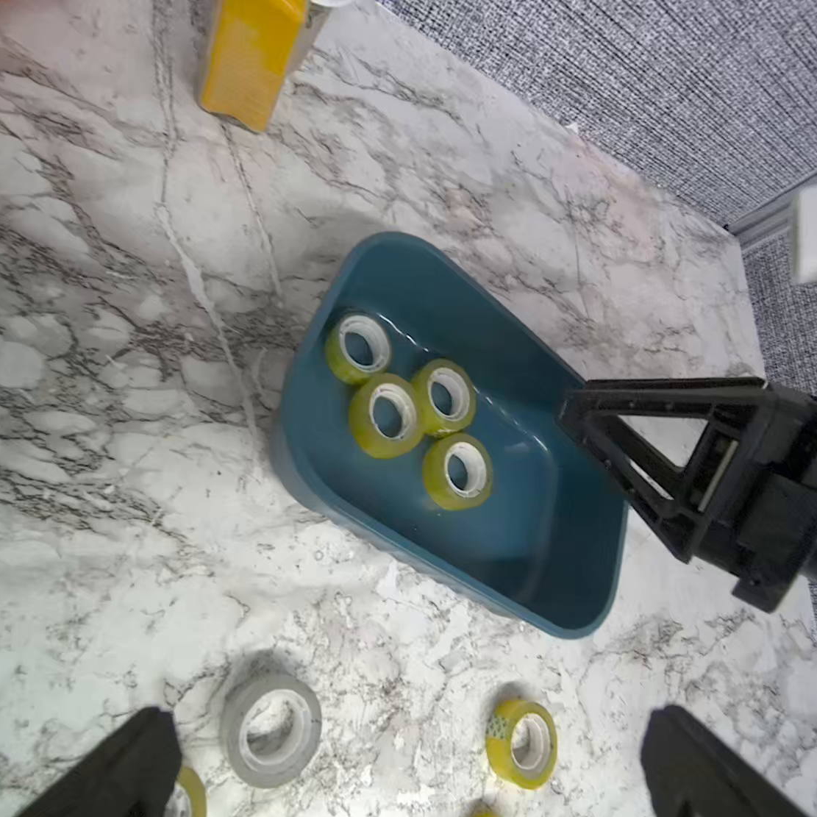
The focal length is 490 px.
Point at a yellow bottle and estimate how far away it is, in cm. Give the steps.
Pixel: (251, 34)
Endpoints: (208, 48), (288, 67)
Apparent span = √((288 - 208)² + (67 - 48)²) = 82 px
Real span ≈ 4.2 cm
Depth = focal length × real span / apparent span = 490 × 4.2 / 82 = 25.1 cm
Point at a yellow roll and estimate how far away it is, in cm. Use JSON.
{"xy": [526, 767], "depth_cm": 31.8}
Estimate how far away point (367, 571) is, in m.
0.297
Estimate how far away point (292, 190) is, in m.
0.322
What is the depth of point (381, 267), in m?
0.289
